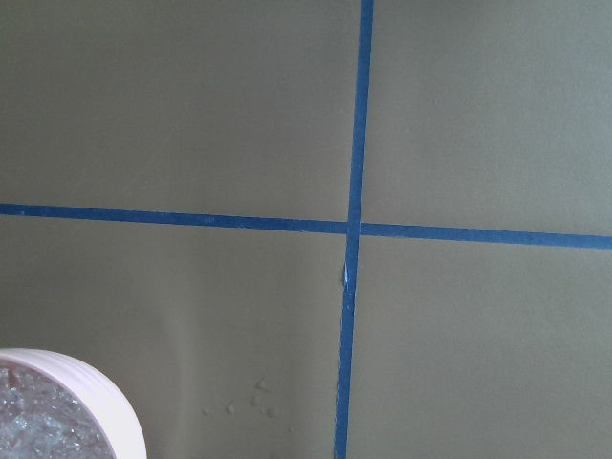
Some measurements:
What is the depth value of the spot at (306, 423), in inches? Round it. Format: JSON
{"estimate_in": 14}
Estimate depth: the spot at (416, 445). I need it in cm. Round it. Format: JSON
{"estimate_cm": 36}
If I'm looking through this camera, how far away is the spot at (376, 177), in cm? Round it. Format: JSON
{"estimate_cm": 36}
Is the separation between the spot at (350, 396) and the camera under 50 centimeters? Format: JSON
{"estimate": true}
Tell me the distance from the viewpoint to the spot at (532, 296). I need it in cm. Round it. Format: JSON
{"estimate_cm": 35}
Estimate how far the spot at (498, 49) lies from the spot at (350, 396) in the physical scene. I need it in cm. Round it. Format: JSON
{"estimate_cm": 30}
